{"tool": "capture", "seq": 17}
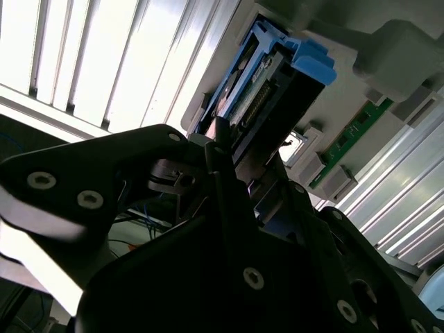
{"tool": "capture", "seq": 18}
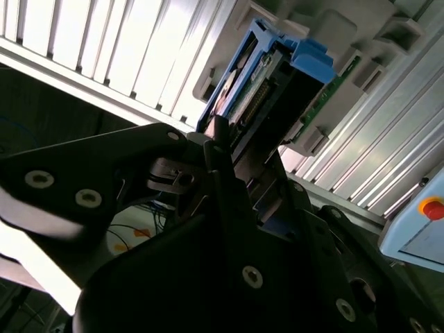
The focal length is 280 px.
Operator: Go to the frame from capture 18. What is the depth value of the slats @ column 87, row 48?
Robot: 14 inches
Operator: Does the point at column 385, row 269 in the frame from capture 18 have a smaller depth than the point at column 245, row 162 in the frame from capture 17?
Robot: yes
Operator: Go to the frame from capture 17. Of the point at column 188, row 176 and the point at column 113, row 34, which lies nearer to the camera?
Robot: the point at column 188, row 176
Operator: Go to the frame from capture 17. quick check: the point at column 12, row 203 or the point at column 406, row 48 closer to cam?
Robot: the point at column 12, row 203
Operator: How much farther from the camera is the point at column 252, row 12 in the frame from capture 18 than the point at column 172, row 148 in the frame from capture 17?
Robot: 8 inches
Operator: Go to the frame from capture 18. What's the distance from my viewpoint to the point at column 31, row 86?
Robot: 49 inches
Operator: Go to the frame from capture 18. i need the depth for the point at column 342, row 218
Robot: 5 inches
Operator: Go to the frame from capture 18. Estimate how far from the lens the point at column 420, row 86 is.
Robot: 15 inches
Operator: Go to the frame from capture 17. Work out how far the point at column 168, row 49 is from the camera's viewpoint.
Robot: 10 inches
